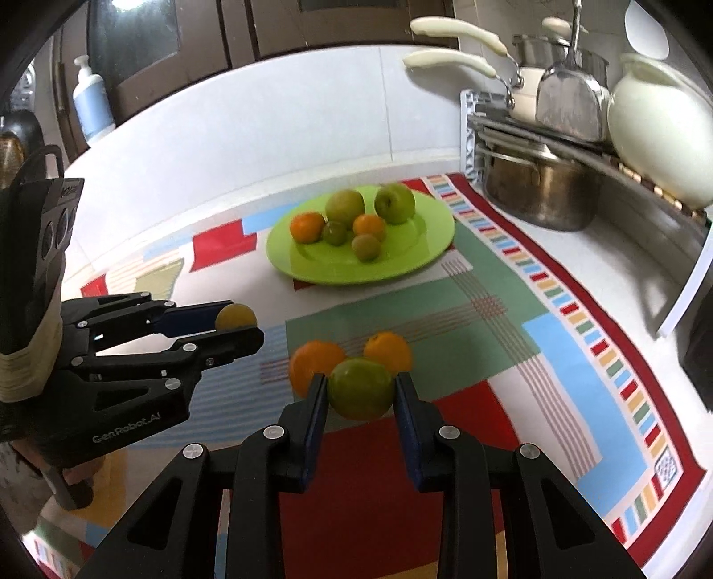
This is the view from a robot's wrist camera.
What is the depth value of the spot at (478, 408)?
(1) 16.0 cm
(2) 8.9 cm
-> 1
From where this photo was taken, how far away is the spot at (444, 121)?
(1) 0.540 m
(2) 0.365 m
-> 2
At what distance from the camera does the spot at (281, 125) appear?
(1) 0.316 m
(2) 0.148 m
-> 1
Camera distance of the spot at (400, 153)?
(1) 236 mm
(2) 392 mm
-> 2
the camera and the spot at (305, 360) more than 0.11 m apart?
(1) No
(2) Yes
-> 2
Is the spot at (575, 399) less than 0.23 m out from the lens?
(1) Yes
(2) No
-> 1
